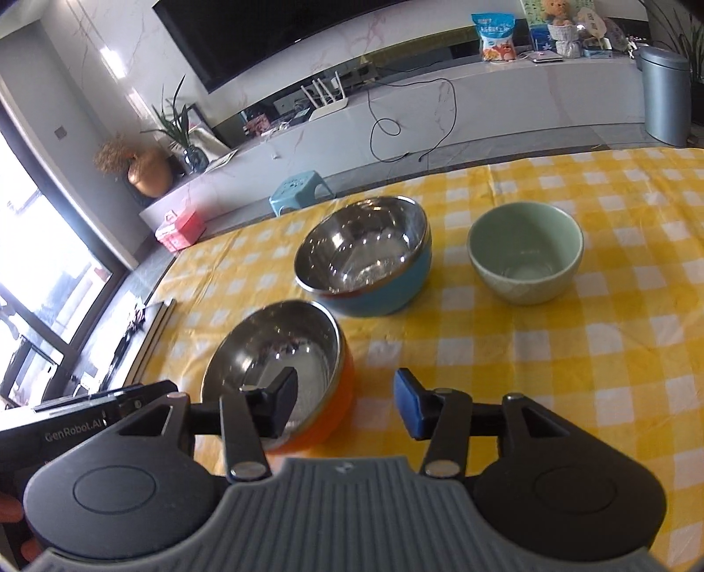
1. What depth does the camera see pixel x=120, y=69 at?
54.1in
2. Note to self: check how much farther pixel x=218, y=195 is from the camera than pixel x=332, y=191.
13.6in
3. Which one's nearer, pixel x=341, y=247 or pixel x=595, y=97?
Pixel x=341, y=247
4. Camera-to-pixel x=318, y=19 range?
43.0in
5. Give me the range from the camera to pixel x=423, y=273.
10.6in
